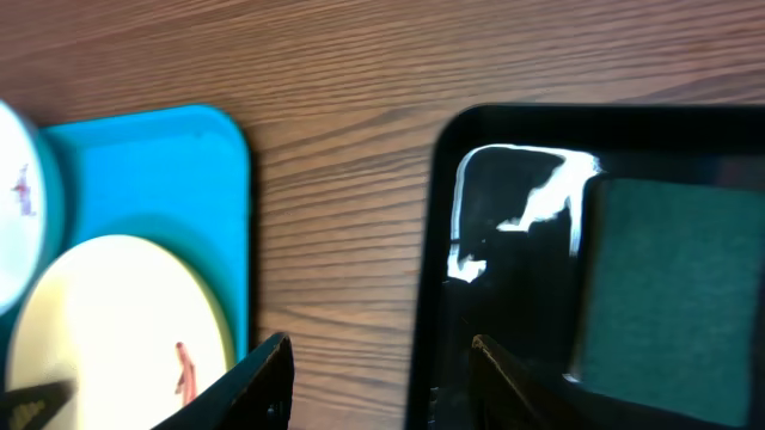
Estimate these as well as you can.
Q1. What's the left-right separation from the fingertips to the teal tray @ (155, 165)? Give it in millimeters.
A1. Left: 164 mm

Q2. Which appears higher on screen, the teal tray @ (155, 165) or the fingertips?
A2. The teal tray @ (155, 165)

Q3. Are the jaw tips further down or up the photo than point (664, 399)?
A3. Up

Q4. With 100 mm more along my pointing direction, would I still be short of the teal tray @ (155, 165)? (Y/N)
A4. Y

